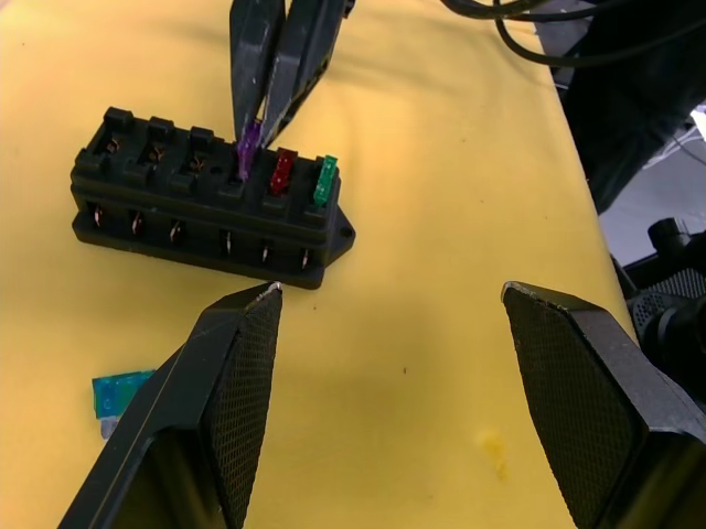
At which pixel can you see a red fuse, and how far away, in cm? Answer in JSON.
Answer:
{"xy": [284, 171], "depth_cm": 15.7}

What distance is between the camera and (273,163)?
16.1 centimetres

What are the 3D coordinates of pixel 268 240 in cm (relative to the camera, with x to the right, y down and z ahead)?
(-3.2, -0.8, 16.2)

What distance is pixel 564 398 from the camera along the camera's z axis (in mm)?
75

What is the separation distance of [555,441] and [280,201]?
111 millimetres

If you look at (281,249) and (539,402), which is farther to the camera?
(281,249)

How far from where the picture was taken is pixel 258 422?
82 millimetres

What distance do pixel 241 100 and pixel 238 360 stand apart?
0.099 metres

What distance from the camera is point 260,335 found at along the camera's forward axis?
3.31 inches

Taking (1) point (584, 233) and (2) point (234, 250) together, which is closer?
(2) point (234, 250)

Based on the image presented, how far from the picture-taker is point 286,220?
155 millimetres

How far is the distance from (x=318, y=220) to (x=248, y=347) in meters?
0.085

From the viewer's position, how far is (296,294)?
18.6 cm

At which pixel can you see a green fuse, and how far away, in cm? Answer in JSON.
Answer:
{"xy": [325, 180], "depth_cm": 16.0}

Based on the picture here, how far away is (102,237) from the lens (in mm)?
165

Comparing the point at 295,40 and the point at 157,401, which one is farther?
the point at 295,40

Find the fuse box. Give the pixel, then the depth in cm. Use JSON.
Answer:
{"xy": [211, 197], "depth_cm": 15.3}

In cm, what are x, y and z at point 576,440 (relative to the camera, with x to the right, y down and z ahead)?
(3.6, 2.9, 7.1)

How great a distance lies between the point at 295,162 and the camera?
0.162 metres

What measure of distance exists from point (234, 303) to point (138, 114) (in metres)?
0.167
